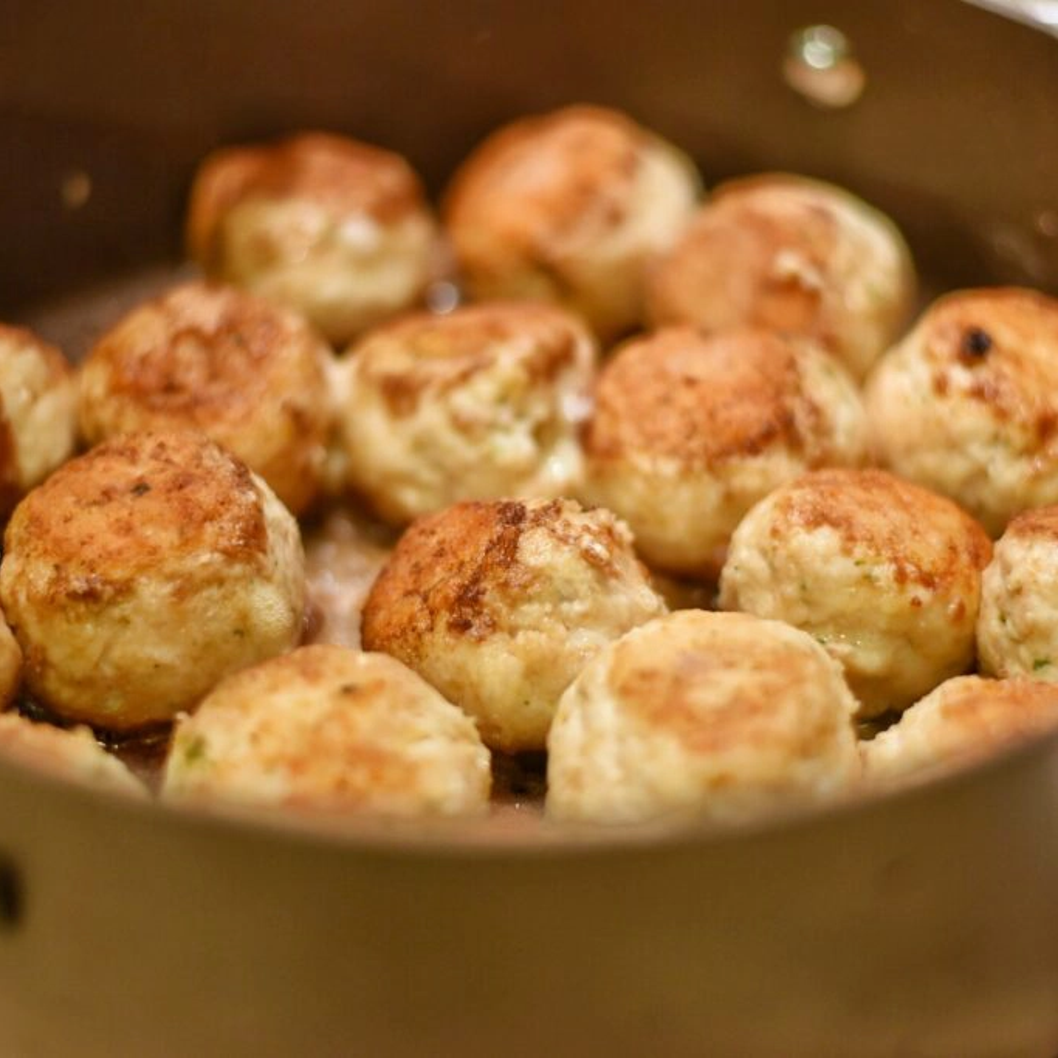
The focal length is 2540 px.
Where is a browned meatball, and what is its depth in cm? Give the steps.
Location: (149, 580)
Edge pixels: (28, 659), (273, 498)
Span in the image = sqrt((273 - 28)^2 + (659 - 498)^2) = 293 px
Actual span ≈ 4.4 cm
Distance = focal length * actual span / span in the image = 2540 * 4.4 / 293 = 38.1 cm
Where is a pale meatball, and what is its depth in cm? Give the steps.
Location: (332, 741)
Edge pixels: (177, 735), (487, 750)
Span in the image = sqrt((487 - 177)^2 + (750 - 735)^2) = 310 px
Actual span ≈ 4.1 cm
Distance = focal length * actual span / span in the image = 2540 * 4.1 / 310 = 33.6 cm
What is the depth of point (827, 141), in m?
0.48
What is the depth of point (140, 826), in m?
0.29
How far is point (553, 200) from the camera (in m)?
0.46
